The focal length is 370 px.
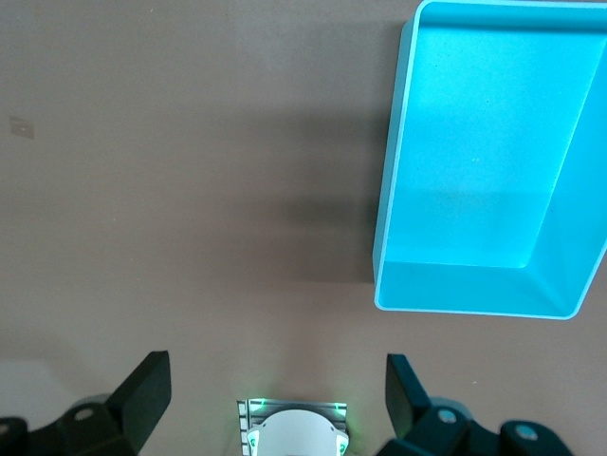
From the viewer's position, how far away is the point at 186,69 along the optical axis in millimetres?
423

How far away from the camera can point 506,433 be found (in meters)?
0.10

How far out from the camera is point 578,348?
1.884 ft

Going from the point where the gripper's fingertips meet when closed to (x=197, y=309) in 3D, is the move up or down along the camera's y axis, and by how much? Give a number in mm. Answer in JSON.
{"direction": "down", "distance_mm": 65}

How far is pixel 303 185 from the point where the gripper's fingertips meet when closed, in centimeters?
33.5

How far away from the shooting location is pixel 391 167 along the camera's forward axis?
39.4 centimetres

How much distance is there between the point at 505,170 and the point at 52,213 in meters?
0.61

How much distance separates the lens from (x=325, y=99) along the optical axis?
43.0cm

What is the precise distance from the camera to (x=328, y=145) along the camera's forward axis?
0.45 metres

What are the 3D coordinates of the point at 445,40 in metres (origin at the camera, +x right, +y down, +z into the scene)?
(0.153, -0.207, 0.399)

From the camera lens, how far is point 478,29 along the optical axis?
0.39 metres

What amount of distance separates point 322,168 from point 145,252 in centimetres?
28.5

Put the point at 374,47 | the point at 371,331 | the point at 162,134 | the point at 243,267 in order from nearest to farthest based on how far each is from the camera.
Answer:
1. the point at 374,47
2. the point at 162,134
3. the point at 243,267
4. the point at 371,331

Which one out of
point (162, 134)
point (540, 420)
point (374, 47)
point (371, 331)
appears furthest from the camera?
point (540, 420)

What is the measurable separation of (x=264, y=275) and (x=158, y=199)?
18.1cm

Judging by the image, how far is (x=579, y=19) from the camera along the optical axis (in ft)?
1.14

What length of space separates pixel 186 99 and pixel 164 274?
0.26m

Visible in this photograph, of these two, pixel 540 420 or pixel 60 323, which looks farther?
pixel 540 420

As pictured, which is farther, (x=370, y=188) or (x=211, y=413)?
(x=211, y=413)

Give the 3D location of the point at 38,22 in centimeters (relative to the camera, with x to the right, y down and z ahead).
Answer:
(-29.9, -23.1, 40.8)

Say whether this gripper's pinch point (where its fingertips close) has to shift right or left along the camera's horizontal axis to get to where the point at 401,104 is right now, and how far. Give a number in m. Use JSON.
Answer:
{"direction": "right", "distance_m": 0.102}

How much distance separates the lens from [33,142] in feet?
1.53

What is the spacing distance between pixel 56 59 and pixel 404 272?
19.77 inches

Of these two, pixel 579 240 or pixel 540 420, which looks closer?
pixel 579 240

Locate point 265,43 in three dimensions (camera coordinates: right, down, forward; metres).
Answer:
(-0.046, -0.208, 0.408)

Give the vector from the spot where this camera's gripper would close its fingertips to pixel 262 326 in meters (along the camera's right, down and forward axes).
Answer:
(-0.058, 0.094, 0.418)

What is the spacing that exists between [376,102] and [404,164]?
0.09 m
